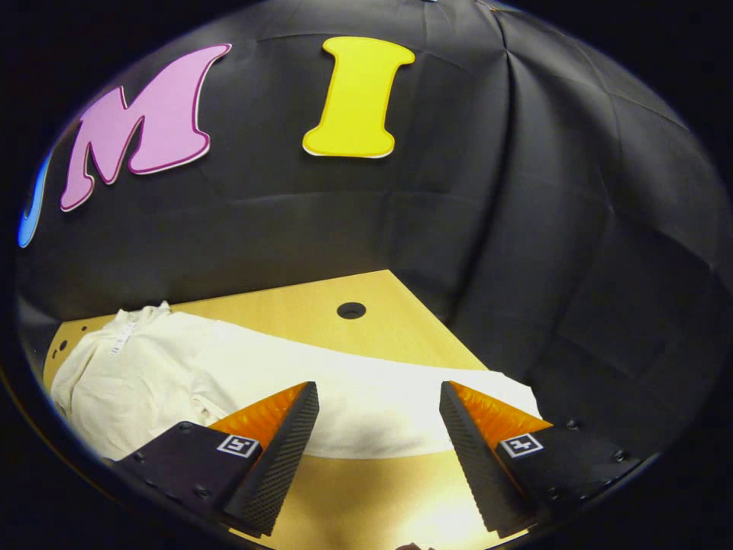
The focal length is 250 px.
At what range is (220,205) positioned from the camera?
0.36 meters

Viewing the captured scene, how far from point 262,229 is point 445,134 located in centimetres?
43.8

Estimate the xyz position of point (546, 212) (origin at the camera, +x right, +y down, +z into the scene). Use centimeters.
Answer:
(42.0, -17.0, 44.4)

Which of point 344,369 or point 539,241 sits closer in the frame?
point 344,369

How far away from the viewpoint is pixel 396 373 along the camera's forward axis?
0.30 metres

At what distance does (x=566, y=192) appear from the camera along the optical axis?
39.8cm

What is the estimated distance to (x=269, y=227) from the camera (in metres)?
0.42

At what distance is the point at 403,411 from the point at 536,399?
56.9cm

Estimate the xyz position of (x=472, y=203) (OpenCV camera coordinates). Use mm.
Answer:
(262, -204, 546)

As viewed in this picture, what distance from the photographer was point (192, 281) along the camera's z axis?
0.41 meters

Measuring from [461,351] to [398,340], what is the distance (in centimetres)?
10.4

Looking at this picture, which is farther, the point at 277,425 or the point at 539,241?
the point at 539,241

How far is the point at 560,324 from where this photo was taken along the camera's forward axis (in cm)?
48.2

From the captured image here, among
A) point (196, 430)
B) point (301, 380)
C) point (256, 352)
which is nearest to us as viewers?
point (196, 430)

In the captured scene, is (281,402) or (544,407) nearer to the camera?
(281,402)

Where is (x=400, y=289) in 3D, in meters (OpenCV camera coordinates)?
(0.074, 0.035, 0.526)

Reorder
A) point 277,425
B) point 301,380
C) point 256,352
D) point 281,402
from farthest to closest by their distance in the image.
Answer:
1. point 256,352
2. point 301,380
3. point 281,402
4. point 277,425

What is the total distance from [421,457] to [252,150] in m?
0.53

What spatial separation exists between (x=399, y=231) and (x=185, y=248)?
460mm

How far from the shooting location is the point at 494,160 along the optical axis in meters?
0.49

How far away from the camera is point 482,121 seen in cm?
42.4

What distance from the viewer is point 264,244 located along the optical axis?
1.445ft

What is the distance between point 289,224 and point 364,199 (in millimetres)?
158
